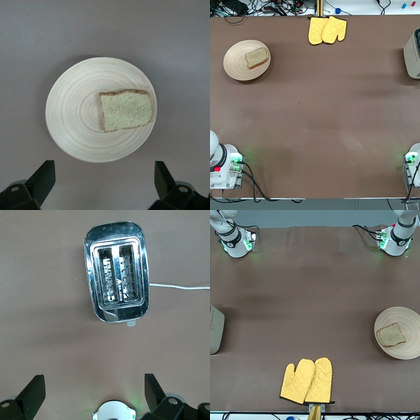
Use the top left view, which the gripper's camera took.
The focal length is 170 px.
Input: Checking: how far is the plate at (75, 109) from the toast at (126, 110) in mm?
Output: Roughly 142 mm in a straight line.
Input: Is the separation between the point at (185, 116) and the camera under 1000 mm? (yes/no)
Output: yes
Input: In this picture, how far from the camera is the point at (165, 76) in mm?
Output: I'd say 497 mm.
Input: Can you tell me whether the point at (101, 11) or the point at (191, 76) is closer to the camera?
Output: The point at (101, 11), by the look of it.
